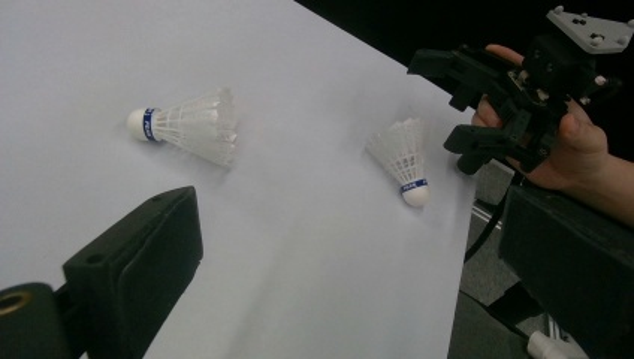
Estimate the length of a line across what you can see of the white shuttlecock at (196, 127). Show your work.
Physical span ≈ 8.4 cm
Opposite edges: (127, 127), (235, 127)
Span in pixels = 235 - 127 = 108 px
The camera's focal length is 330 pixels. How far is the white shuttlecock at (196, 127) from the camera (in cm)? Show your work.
Distance = focal length * physical span / span in pixels = 330 * 8.4 / 108 = 25.7 cm
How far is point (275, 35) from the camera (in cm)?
40.4
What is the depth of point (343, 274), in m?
0.256
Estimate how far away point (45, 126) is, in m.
0.242
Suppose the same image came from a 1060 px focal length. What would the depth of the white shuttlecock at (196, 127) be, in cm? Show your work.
Distance = focal length * physical span / span in pixels = 1060 * 8.4 / 108 = 82.4 cm
